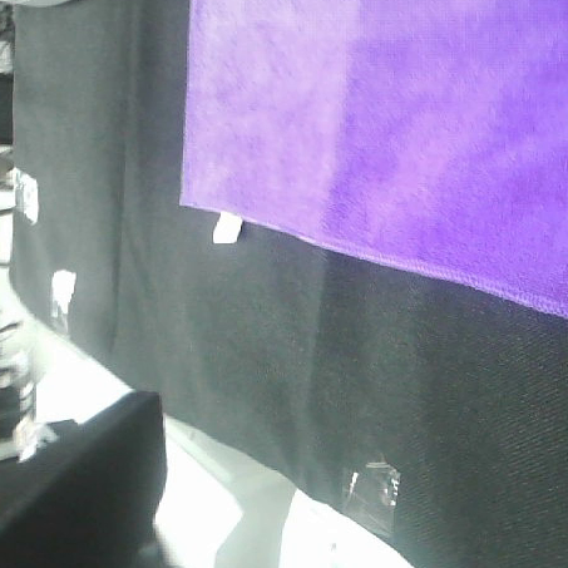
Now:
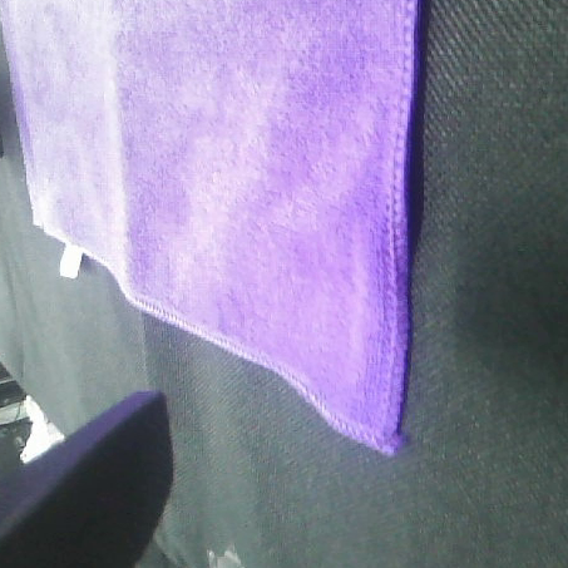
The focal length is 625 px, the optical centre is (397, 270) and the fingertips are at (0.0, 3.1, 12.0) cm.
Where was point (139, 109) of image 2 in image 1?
[365, 94]
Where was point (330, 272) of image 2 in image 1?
[544, 197]
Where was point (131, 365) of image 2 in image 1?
[280, 315]
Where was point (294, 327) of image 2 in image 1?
[495, 246]
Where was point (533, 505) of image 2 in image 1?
out of view
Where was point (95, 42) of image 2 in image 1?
[320, 48]
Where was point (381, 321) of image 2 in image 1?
out of view
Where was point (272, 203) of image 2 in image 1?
[495, 153]
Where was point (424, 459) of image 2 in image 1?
out of view
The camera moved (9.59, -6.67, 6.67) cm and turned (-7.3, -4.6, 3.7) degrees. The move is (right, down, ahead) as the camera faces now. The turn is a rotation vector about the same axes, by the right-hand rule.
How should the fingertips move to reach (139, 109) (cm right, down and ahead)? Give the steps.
In image 1: (365, 94)
Lens distortion: small
Without the rotation = (365, 94) rotated by (7.3, 4.6, -3.7) degrees = (400, 6)
Shift in x = 400 − 139 = 261 px
Pixels from centre = 400 − 397 = 3 px
Depth = (focal length × move right − pixels from centre × move ahead) / shift = (625 × 9.59 − 3 × 6.67) / 261 = (5993.75 − 20.01) / 261 = 5973.74 / 261 = 22.9 cm
Right of the camera ≈ -9.3 cm
Down from the camera ≈ -5.8 cm
Offset = (right, down, depth) − fingertips = (-9.3, -5.8, 22.9) − (0.0, 3.1, 12.0) = (-9.3, -8.9, 10.9) cm
If I closed now, would that point be between the fingertips? no
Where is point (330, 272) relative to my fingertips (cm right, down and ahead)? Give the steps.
In image 1: (544, 197)
Lens distortion: small
Without the rotation = (544, 197) rotated by (7.3, 4.6, -3.7) degrees = (595, 100)
Shift in x = 595 − 330 = 265 px
Pixels from centre = 595 − 397 = 198 px
Depth = (focal length × move right − pixels from centre × move ahead) / shift = (625 × 9.59 − 198 × 6.67) / 265 = (5993.75 − 1320.66) / 265 = 4673.09 / 265 = 17.6 cm
Right of the camera = (x − centre x) × depth / focal length = (330 − 397) × 17.6 / 625 = -1.9 cm
Down from the camera = (y − centre y) × depth / focal length = (272 − 270) × 17.6 / 625 = 0.1 cm
Offset = (right, down, depth) − fingertips = (-1.9, 0.1, 17.6) − (0.0, 3.1, 12.0) = (-1.9, -3.0, 5.6) cm
If I closed now, would that point be between the fingertips? no
